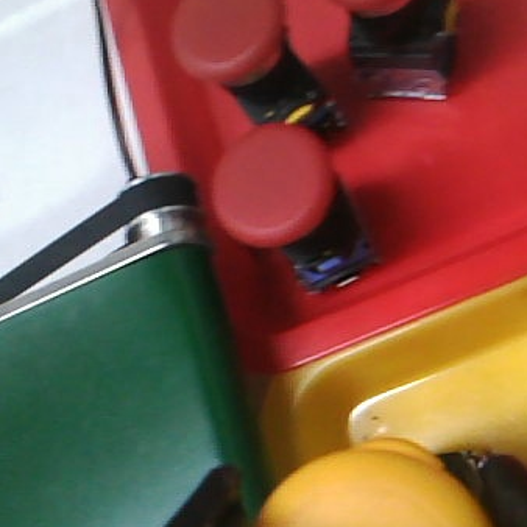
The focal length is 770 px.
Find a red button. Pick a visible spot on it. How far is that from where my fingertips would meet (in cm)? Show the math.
Where the fingertips would meet: at (376, 523), depth ≈ 11.7 cm
Red button: at (273, 181), depth ≈ 22.7 cm
Ahead = object depth − fingertip depth = 22.7 − 11.7 = 11.0 cm
Right of the fingertips ≈ -2.8 cm
Down from the fingertips ≈ -7.1 cm
Total distance = √(ahead² + right² + down²) = √(11.0² + (-2.8)² + (-7.1)²) = 13.4 cm
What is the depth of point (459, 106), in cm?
29.9
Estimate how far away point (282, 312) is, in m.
0.297
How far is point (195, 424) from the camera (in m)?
0.229
